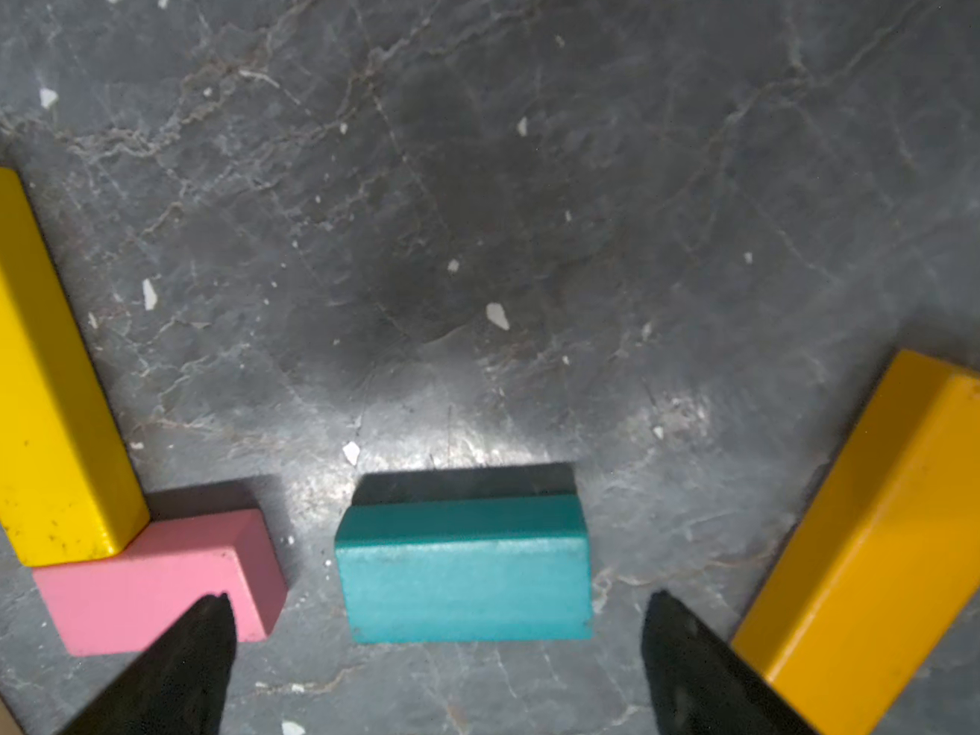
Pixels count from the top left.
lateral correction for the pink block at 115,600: left
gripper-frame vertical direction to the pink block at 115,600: down
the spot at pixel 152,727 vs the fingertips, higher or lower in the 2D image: lower
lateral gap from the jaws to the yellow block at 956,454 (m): 0.10 right
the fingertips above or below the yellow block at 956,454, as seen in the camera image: below
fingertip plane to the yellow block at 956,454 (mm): 18
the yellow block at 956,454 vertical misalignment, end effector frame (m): 0.02 up
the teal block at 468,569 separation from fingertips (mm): 25
